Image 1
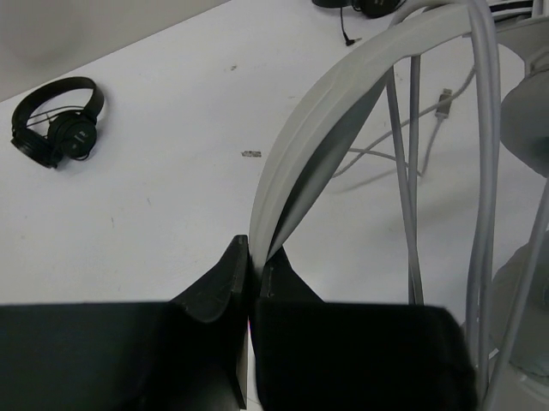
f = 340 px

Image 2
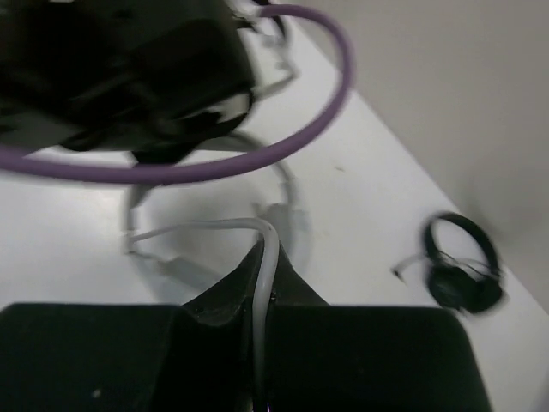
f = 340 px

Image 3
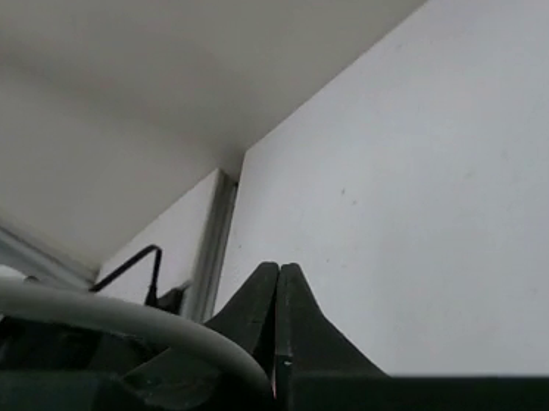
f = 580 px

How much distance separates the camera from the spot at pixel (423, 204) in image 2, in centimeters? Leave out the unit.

61.2

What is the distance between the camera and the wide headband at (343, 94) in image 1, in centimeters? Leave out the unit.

10.1

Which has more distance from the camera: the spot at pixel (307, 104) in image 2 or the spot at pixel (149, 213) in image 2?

spot at pixel (307, 104) in image 2

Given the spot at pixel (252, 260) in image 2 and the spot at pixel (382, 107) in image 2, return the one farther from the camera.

spot at pixel (382, 107) in image 2

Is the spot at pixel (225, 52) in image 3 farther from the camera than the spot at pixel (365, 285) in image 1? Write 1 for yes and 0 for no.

1

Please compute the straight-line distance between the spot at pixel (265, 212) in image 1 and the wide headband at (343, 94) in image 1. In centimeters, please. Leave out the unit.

4.4

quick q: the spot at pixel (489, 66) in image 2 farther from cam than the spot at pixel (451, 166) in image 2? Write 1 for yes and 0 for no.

0

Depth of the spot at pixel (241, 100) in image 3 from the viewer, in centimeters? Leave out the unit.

68.5

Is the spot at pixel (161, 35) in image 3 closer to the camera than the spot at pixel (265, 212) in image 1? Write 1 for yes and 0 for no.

0

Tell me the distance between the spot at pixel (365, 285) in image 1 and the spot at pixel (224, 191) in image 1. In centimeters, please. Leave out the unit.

24.1

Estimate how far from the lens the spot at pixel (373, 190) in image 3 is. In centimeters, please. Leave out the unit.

45.6

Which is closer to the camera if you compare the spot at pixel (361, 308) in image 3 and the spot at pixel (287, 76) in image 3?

spot at pixel (361, 308) in image 3

